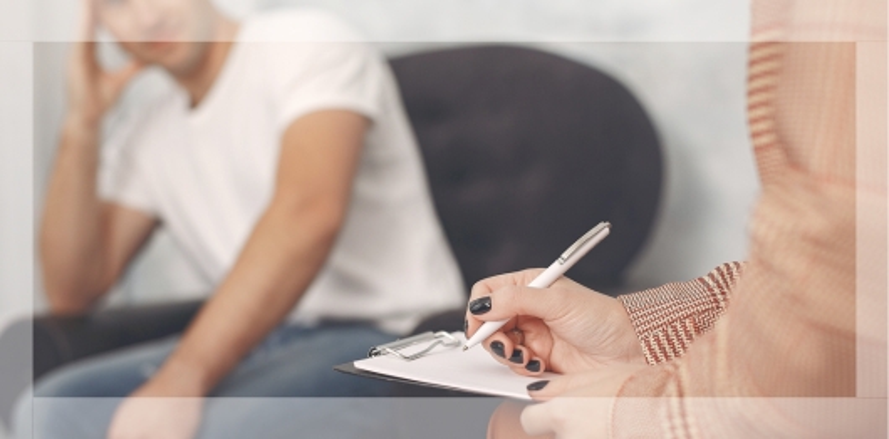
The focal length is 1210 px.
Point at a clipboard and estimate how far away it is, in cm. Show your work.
Pixel: (441, 366)
Endpoints: (336, 366), (554, 376)
Span in pixels = sqrt((554 - 336)**2 + (376 - 366)**2) = 218 px
Real span ~ 15.8 cm
Depth = focal length * real span / span in pixels = 1210 * 15.8 / 218 = 87.7 cm
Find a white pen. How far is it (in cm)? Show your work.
Pixel: (549, 275)
Endpoints: (463, 349), (609, 223)
Span in pixels = sqrt((609 - 463)**2 + (349 - 223)**2) = 193 px
Real span ~ 14.6 cm
Depth = focal length * real span / span in pixels = 1210 * 14.6 / 193 = 91.5 cm
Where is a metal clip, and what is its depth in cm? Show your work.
Pixel: (415, 340)
Endpoints: (368, 354), (457, 339)
Span in pixels = sqrt((457 - 368)**2 + (354 - 339)**2) = 90 px
Real span ~ 7.1 cm
Depth = focal length * real span / span in pixels = 1210 * 7.1 / 90 = 95.5 cm
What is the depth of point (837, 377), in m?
0.735
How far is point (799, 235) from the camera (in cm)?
73.2
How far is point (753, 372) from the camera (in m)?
0.742
